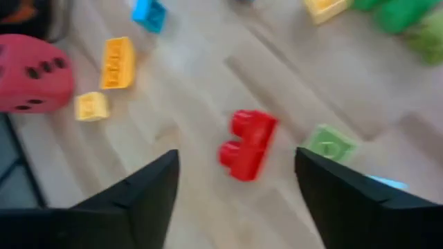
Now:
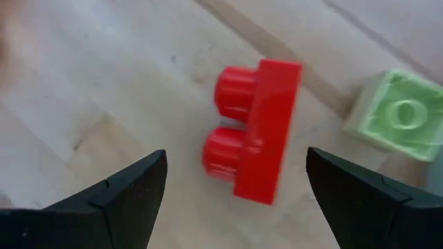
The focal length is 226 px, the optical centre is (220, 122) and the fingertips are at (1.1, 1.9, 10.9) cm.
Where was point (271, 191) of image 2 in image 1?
[252, 175]
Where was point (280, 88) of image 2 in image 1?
[260, 125]
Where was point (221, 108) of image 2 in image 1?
[232, 130]
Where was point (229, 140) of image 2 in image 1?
[232, 147]
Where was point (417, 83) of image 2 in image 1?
[332, 134]
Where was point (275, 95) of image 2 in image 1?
[257, 128]
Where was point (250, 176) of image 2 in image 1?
[240, 165]
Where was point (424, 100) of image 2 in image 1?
[339, 143]
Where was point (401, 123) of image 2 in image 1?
[324, 154]
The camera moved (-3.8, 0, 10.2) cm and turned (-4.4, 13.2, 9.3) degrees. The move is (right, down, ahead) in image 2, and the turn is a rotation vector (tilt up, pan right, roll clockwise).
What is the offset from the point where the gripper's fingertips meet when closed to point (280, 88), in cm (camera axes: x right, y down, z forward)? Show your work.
Match in image 1: (260, 125)
Lens distortion: small
Corrected for the turn = (260, 125) rotated by (4.4, -13.2, -9.3) degrees = (206, 105)
Parallax in x = 206 - 280 = -74 px
Pixels from centre = 206 - 220 = -14 px
Depth = (focal length · move right - pixels from centre · move ahead) / parallax = (226 · (-3.8) - (-14) · 10.2) / (-74) = (-858.8 - (-142.8)) / (-74) = -716 / (-74) = 9.7 cm
Right of the camera = (x - centre x) · depth / focal length = (280 - 220) · 9.7 / 226 = 2.6 cm
Down from the camera = (y - centre y) · depth / focal length = (88 - 122) · 9.7 / 226 = -1.5 cm
Offset = (right, down, depth) - fingertips = (2.6, -1.5, 9.7) - (1.1, 1.9, 10.9) = (1.5, -3.4, -1.2) cm
Between the fingers? no
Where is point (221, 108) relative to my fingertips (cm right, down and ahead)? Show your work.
Match in image 1: (232, 130)
Lens distortion: small
Corrected for the turn = (232, 130) rotated by (4.4, -13.2, -9.3) degrees = (179, 115)
Parallax in x = 179 - 221 = -42 px
Pixels from centre = 179 - 220 = -41 px
Depth = (focal length · move right - pixels from centre · move ahead) / parallax = (226 · (-3.8) - (-41) · 10.2) / (-42) = (-858.8 - (-418.2)) / (-42) = -440.6 / (-42) = 10.5 cm
Right of the camera = (x - centre x) · depth / focal length = (221 - 220) · 10.5 / 226 = 0.0 cm
Down from the camera = (y - centre y) · depth / focal length = (108 - 122) · 10.5 / 226 = -0.7 cm
Offset = (right, down, depth) - fingertips = (0.0, -0.7, 10.5) - (1.1, 1.9, 10.9) = (-1.1, -2.6, -0.4) cm
Between the fingers? no
